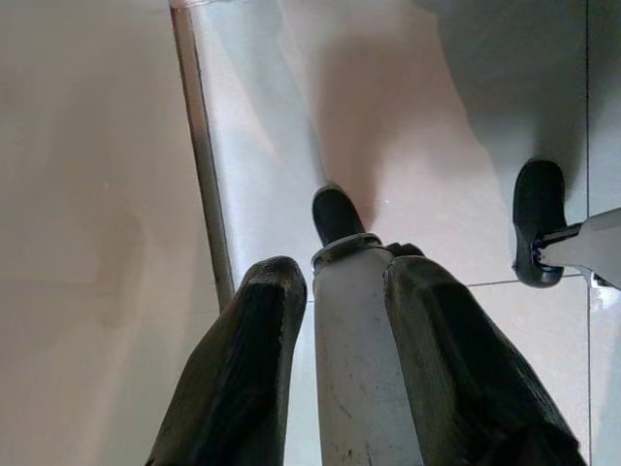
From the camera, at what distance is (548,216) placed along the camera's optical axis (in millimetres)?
563

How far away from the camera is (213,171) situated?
2.061 ft

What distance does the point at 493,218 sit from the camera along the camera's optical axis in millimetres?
614

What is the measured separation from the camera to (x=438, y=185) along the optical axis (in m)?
0.61

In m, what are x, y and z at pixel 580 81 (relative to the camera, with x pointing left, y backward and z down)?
(-0.383, -0.566, -0.218)

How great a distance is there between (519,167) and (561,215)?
0.09 meters

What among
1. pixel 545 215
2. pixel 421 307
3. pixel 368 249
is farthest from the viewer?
pixel 545 215

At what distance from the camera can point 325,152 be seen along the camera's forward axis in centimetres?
61.0

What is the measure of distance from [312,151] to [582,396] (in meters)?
0.61

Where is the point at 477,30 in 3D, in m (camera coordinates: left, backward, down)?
(-0.234, -0.561, -0.288)

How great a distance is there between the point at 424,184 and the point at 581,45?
28.8cm

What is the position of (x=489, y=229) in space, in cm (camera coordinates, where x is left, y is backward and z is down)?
(-27.5, -61.8, -0.5)

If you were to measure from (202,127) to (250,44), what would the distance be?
145mm

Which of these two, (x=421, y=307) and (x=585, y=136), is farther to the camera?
(x=585, y=136)

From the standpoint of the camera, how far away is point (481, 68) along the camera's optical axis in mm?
570

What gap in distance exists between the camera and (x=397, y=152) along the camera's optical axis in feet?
1.98

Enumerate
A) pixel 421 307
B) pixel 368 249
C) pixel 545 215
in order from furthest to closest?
1. pixel 545 215
2. pixel 368 249
3. pixel 421 307

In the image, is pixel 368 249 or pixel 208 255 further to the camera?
pixel 208 255

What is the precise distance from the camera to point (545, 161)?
584mm

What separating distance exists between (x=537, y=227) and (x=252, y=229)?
1.402 ft

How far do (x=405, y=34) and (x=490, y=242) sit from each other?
33.9 centimetres

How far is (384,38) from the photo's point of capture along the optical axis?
1.872 feet
